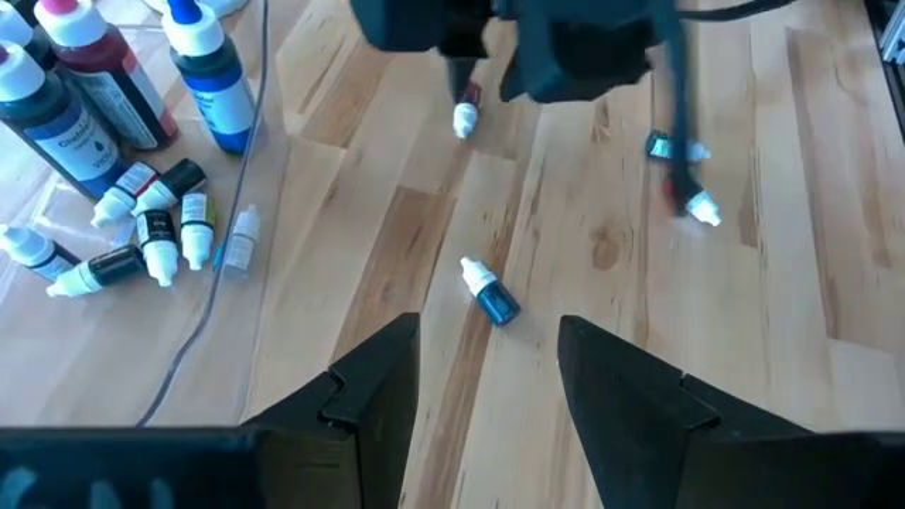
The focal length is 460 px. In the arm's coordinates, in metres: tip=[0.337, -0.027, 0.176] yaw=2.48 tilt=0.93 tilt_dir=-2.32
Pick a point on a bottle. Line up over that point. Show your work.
Bottle: pixel (92, 50)
Where the gripper would land: (440, 459)
Offset right in the image ≈ -0.202 m
Offset up in the image ≈ 0.188 m
Image right, in the arm's axes = (cos(yaw), sin(yaw)) = (cos(2.48), sin(2.48)) = (-0.789, 0.614)
Image up, in the arm's axes = (-sin(yaw), cos(yaw)) = (-0.614, -0.789)
Move = offset right × image right + offset up × image up = -0.202 × (-0.789, 0.614) + 0.188 × (-0.614, -0.789) = (0.044, -0.272) m
Goal = tip + move = (0.337, -0.027) + (0.044, -0.272) = (0.381, -0.299) m
Distance to move = √(0.044² + (-0.272)²) = 0.276 m
Already lined up (within 0.02 m)? 0.276 ≥ 0.02, so no
